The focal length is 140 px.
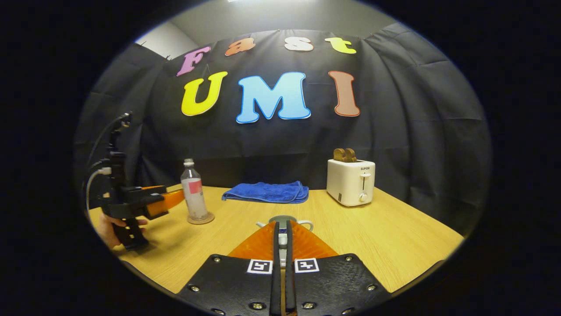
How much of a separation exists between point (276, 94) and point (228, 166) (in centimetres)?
47.6

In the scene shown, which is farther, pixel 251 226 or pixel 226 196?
pixel 226 196

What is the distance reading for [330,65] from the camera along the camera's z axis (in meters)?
0.588

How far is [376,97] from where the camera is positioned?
56.6 centimetres

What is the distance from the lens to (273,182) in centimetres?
66.2

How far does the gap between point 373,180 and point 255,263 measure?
0.452 metres

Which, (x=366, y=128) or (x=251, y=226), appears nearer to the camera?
(x=251, y=226)

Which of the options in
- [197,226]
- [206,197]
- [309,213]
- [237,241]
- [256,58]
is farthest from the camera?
[256,58]

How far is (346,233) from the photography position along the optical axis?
266mm

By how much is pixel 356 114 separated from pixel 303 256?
0.737 metres

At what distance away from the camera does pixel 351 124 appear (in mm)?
612

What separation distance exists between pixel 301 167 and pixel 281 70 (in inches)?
23.89

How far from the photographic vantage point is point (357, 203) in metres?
0.392

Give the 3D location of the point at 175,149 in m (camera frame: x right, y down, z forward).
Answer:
(-0.610, -0.080, 0.632)

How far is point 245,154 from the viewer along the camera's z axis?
0.646 m

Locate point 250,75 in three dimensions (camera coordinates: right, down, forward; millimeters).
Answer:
(-173, -545, 621)

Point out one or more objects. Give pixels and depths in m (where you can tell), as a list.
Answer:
- small white lid (282, 239): 0.100 m
- teapot (285, 218)

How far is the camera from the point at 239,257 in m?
0.072
